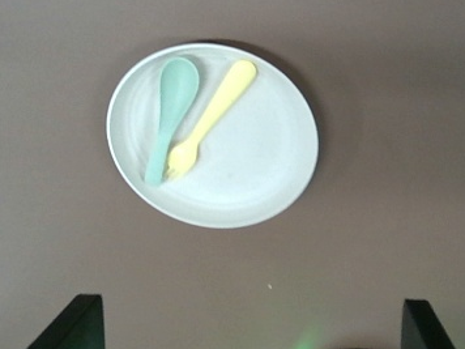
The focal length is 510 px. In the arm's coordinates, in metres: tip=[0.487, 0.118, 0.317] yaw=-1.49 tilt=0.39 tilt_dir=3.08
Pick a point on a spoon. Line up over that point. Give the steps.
Spoon: at (170, 115)
Spot straight below the gripper: (294, 41)
Gap right in the picture ≈ -0.117 m
Gap up in the picture ≈ -0.067 m
Picture right, in the arm's axes = (cos(yaw), sin(yaw)) = (cos(-1.49), sin(-1.49)) = (0.081, -0.997)
Picture up, in the arm's axes = (-sin(yaw), cos(yaw)) = (0.997, 0.081)
Move = gap right × picture right + gap up × picture up = -0.117 × (0.081, -0.997) + (-0.067) × (0.997, 0.081) = (-0.076, 0.111) m
Target = tip + move = (0.487, 0.118) + (-0.076, 0.111) = (0.411, 0.229) m
Length of the move = √((-0.076)² + 0.111²) = 0.135 m
Lined up to begin with (within 0.02 m)? 0.135 ≥ 0.02, so no
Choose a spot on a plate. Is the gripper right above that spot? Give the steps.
Plate: at (256, 165)
Spot straight below the gripper: (294, 41)
Gap right in the picture ≈ -0.040 m
Gap up in the picture ≈ -0.129 m
Picture right, in the arm's axes = (cos(yaw), sin(yaw)) = (cos(-1.49), sin(-1.49)) = (0.081, -0.997)
Picture up, in the arm's axes = (-sin(yaw), cos(yaw)) = (0.997, 0.081)
Move = gap right × picture right + gap up × picture up = -0.040 × (0.081, -0.997) + (-0.129) × (0.997, 0.081) = (-0.132, 0.029) m
Target = tip + move = (0.487, 0.118) + (-0.132, 0.029) = (0.355, 0.147) m
Length of the move = √((-0.132)² + 0.029²) = 0.135 m
Lined up (within 0.02 m)? 0.135 ≥ 0.02, so no
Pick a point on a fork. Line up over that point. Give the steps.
Fork: at (212, 119)
Spot straight below the gripper: (294, 41)
Gap right in the picture ≈ -0.079 m
Gap up in the picture ≈ -0.075 m
Picture right, in the arm's axes = (cos(yaw), sin(yaw)) = (cos(-1.49), sin(-1.49)) = (0.081, -0.997)
Picture up, in the arm's axes = (-sin(yaw), cos(yaw)) = (0.997, 0.081)
Move = gap right × picture right + gap up × picture up = -0.079 × (0.081, -0.997) + (-0.075) × (0.997, 0.081) = (-0.081, 0.073) m
Target = tip + move = (0.487, 0.118) + (-0.081, 0.073) = (0.406, 0.191) m
Length of the move = √((-0.081)² + 0.073²) = 0.109 m
Lined up to begin with (within 0.02 m)? 0.109 ≥ 0.02, so no
